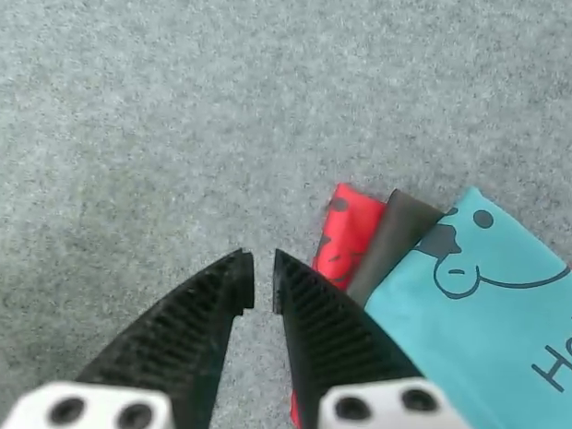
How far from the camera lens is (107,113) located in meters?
0.255

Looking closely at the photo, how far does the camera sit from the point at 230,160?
26.1 cm

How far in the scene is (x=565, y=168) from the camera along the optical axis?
0.282 meters

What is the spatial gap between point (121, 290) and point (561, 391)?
0.249m

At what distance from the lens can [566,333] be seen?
0.226m

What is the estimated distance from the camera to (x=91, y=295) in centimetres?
25.1

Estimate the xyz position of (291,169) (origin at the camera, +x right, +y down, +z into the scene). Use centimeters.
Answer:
(0.4, -2.9, 26.5)

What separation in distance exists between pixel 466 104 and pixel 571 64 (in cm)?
8.1

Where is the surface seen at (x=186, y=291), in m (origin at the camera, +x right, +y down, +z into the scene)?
(-0.026, 0.020, 0.111)

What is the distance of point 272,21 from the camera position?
0.266 metres

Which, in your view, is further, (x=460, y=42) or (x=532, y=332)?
(x=460, y=42)

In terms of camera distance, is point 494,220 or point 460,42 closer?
point 494,220

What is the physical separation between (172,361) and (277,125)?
0.651 ft

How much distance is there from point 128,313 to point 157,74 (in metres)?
0.148

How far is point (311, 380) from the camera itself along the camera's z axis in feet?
0.280

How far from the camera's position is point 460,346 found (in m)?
0.222

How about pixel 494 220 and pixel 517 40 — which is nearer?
pixel 494 220

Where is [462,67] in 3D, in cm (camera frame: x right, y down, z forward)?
(11.6, -9.6, 27.7)

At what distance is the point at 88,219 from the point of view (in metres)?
0.252

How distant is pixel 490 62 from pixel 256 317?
225 mm

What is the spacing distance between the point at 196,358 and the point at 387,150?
0.213 metres
